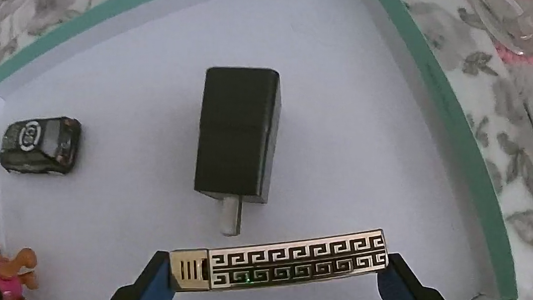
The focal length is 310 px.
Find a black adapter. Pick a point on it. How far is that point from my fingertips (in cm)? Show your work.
Where the fingertips would meet: pixel (276, 256), depth ≈ 12.9 cm
Black adapter: pixel (239, 117), depth ≈ 11.5 cm
Ahead = object depth - fingertip depth = 11.5 - 12.9 = -1.4 cm
Right of the fingertips ≈ -1.4 cm
Down from the fingertips ≈ -5.7 cm
Straight-line distance = √(ahead² + right² + down²) = √((-1.4)² + (-1.4)² + (-5.7)²) = 6.0 cm
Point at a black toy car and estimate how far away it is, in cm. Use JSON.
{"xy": [38, 144], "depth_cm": 13.1}
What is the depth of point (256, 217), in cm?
14.6
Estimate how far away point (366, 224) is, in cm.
14.3
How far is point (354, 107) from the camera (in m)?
0.157
